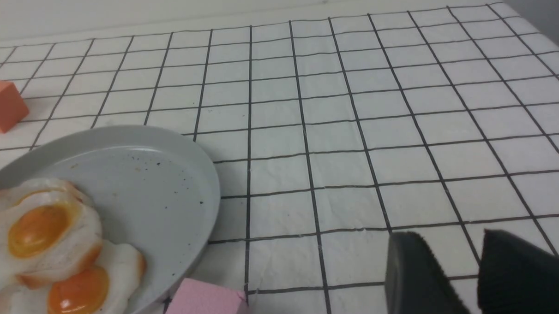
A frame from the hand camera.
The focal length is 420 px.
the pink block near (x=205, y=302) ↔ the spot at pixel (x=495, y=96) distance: 30.9 cm
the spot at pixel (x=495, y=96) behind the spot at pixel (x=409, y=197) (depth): 7.9 cm
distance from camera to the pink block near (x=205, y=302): 21.1 cm
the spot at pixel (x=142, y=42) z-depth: 49.9 cm
